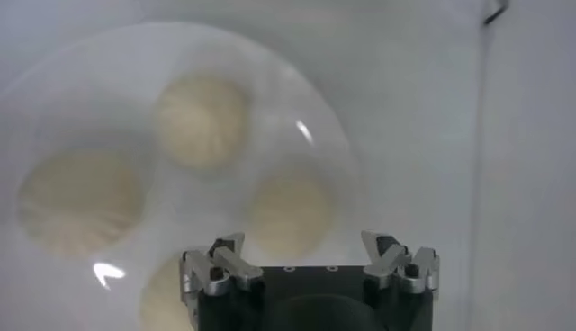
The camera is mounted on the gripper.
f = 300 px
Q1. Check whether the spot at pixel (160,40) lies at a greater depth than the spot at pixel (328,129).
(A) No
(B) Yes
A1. (A) No

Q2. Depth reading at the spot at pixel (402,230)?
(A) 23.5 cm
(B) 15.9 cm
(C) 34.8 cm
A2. (C) 34.8 cm

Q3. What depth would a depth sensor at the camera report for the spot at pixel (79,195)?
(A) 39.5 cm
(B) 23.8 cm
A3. (B) 23.8 cm

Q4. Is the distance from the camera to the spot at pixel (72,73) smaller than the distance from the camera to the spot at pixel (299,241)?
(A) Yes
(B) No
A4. (A) Yes

